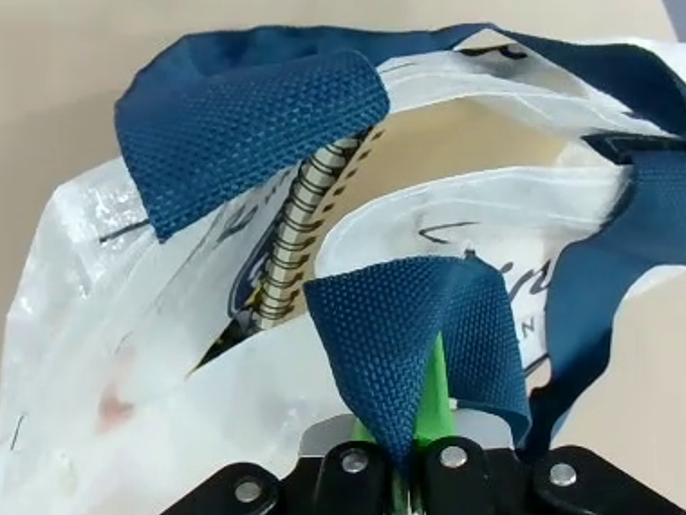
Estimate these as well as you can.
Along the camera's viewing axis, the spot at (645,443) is 485 mm out.
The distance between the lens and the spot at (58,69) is 295 mm.
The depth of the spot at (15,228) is 293 mm.
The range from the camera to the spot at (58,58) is 295 mm.
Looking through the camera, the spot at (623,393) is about 467 mm away.
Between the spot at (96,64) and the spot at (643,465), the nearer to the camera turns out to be the spot at (96,64).
